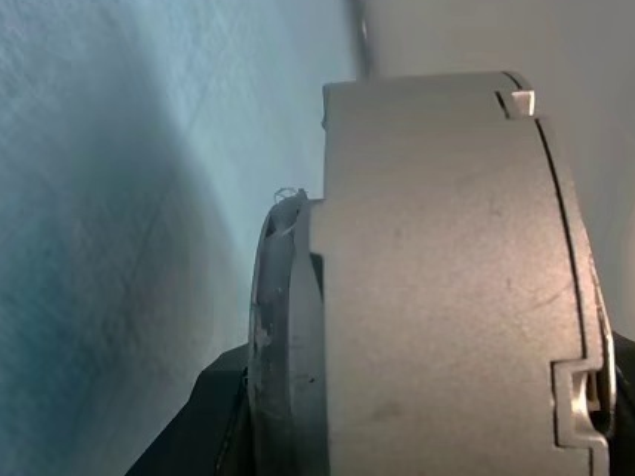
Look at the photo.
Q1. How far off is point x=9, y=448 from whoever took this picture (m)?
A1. 0.103

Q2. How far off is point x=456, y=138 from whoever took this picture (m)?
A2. 0.076

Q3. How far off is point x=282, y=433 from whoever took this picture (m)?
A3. 0.071

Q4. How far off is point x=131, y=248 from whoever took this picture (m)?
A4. 0.150

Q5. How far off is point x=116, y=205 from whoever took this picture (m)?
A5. 0.146

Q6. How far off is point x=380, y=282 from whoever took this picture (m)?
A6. 0.064

